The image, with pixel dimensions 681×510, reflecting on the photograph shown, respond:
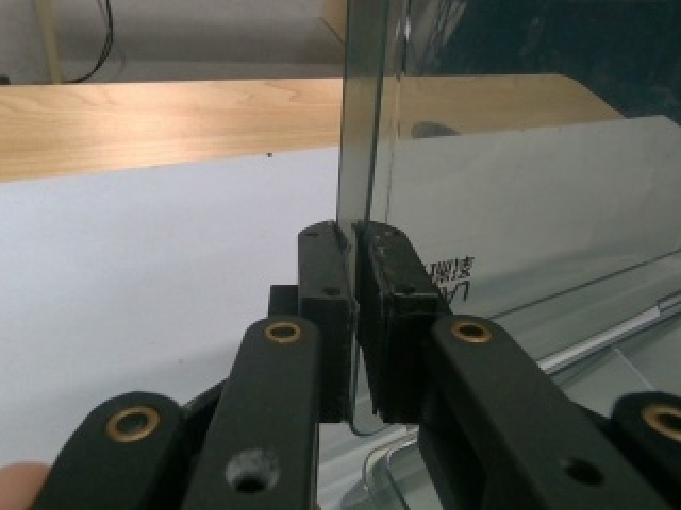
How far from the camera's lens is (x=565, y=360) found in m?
0.184

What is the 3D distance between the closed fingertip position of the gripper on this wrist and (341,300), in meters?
0.032

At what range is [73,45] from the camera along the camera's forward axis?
140.2 cm

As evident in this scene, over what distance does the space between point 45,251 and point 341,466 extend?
13.0 centimetres

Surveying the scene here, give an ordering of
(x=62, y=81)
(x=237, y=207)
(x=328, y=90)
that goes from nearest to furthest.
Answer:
(x=237, y=207), (x=328, y=90), (x=62, y=81)

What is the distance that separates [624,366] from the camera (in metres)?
0.187

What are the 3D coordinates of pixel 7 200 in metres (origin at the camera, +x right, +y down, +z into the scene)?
(-0.131, -0.021, 0.170)

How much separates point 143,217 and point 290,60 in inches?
67.76

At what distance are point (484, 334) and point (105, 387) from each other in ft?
0.392

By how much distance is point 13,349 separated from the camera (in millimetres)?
137

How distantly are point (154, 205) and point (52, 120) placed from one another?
0.334ft

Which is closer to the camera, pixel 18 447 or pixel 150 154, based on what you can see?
pixel 18 447

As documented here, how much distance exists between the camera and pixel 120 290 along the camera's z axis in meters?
0.162

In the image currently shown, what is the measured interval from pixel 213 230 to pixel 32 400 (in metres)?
0.092

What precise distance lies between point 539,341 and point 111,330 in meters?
0.158

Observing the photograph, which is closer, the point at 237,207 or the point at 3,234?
the point at 3,234

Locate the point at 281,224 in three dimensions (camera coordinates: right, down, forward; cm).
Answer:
(-2.7, -1.4, 20.9)

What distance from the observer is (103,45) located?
1.449 meters

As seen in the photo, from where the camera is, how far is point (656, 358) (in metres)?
0.189

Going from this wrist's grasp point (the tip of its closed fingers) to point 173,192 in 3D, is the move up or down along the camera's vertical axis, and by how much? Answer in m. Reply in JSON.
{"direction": "up", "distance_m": 0.030}

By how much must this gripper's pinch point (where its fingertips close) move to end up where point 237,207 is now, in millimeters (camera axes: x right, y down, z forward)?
(-47, -24, 95)

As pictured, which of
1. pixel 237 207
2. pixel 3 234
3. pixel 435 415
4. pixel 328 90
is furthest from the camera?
pixel 328 90

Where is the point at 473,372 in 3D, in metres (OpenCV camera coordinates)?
(0.018, 0.016, 0.064)

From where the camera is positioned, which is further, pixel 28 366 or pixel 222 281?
pixel 222 281

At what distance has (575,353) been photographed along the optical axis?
18.7cm

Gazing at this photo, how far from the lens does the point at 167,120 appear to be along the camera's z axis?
26.5 centimetres

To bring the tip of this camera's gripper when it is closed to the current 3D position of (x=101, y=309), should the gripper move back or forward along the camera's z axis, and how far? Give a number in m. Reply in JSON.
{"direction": "forward", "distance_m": 0.043}
